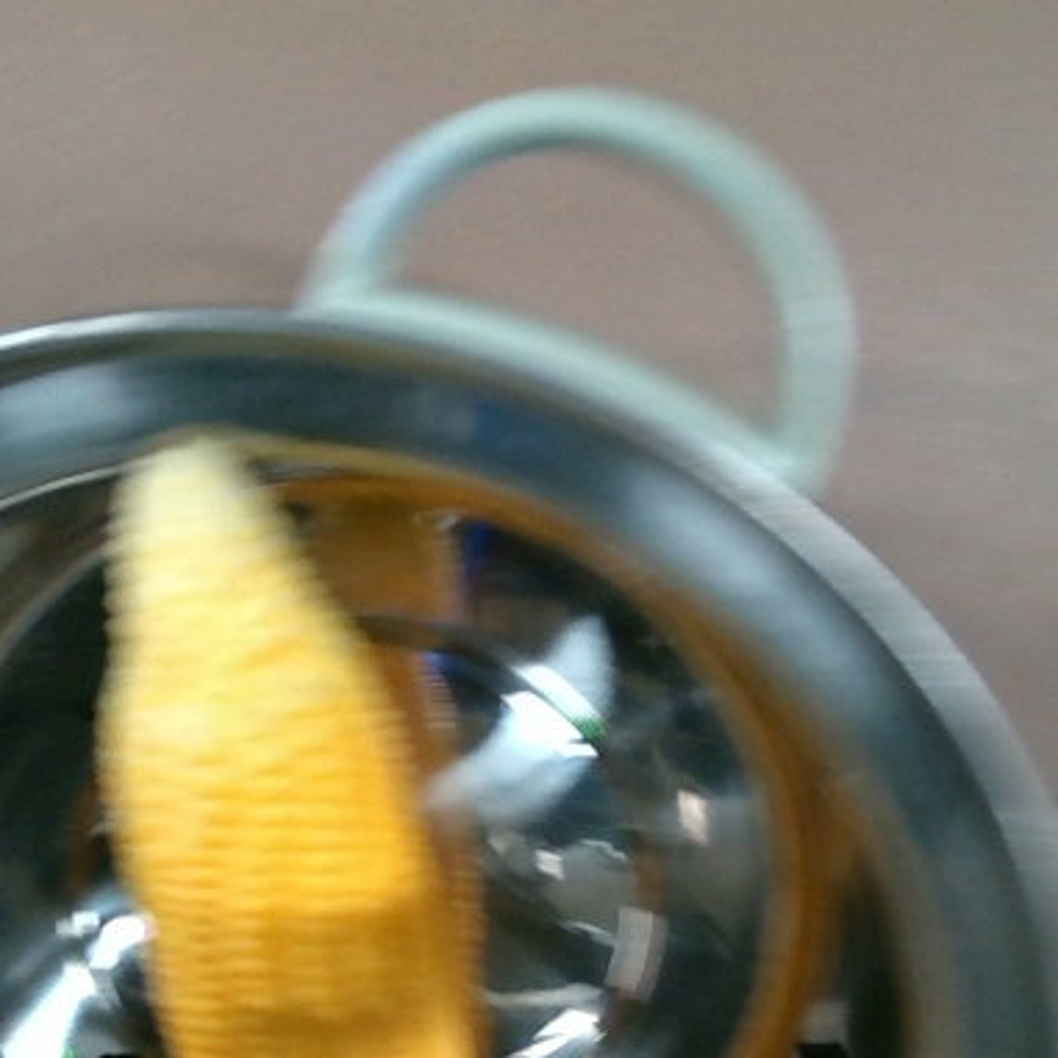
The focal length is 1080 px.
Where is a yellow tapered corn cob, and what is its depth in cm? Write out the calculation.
Location: (290, 895)
Edge pixels: (148, 923), (433, 851)
Apparent span = √((433 - 148)² + (923 - 851)²) = 294 px
Actual span ≈ 4.6 cm
Depth = focal length · actual span / apparent span = 1080 · 4.6 / 294 = 16.9 cm
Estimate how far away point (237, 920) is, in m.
0.166
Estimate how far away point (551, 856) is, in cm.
25.9
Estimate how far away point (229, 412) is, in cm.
15.0
